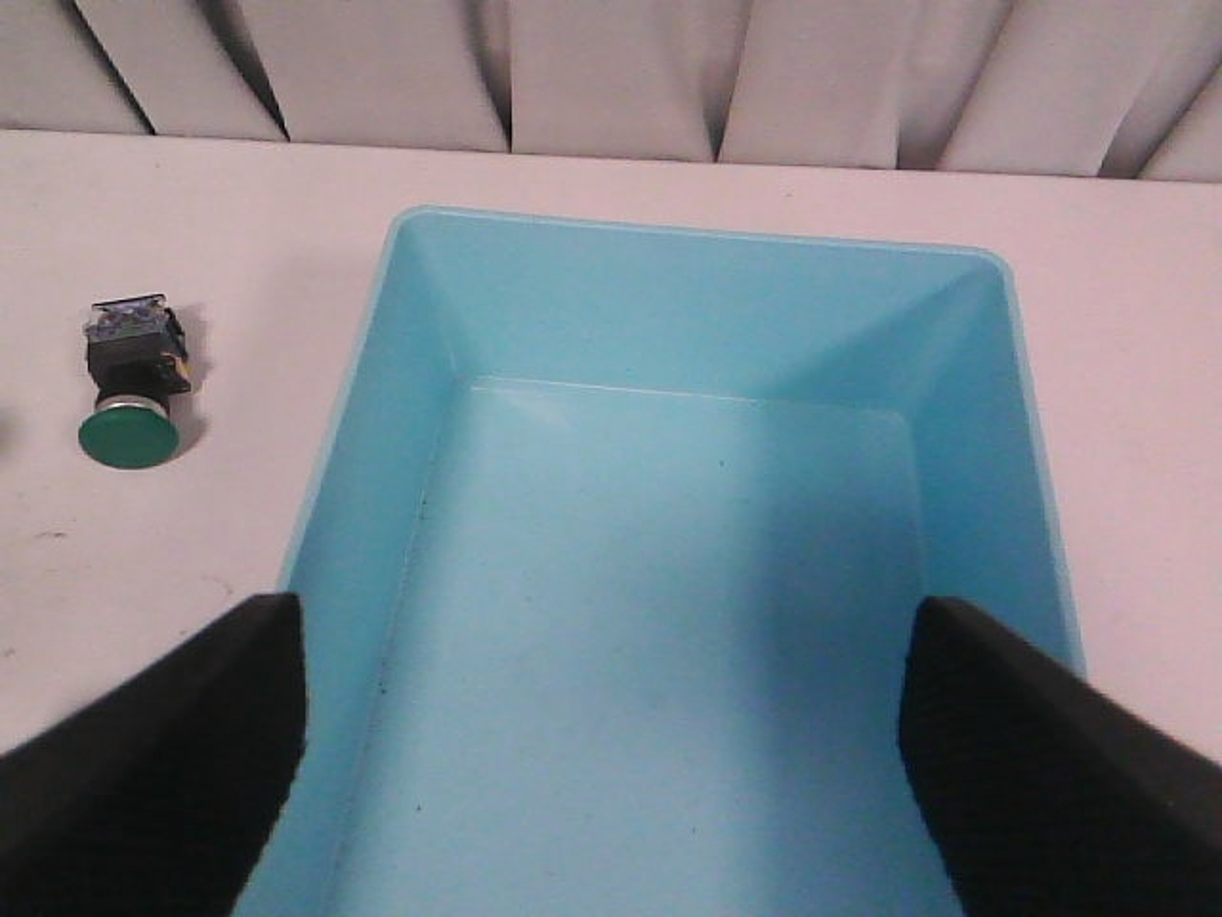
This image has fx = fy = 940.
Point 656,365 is 1 in above the tabletop.
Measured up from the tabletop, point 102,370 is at 1 in.
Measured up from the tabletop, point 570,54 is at 3 in.
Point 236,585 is 0 in above the tabletop.
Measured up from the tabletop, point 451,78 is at 2 in.
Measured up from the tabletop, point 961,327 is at 3 in.
